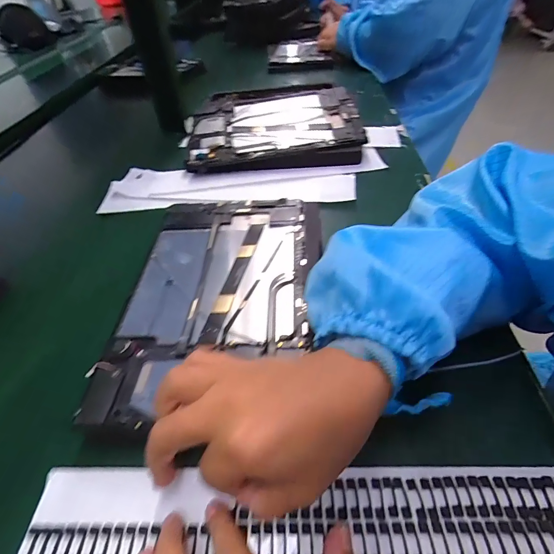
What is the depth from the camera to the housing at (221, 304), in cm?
28.8
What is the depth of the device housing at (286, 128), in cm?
49.9
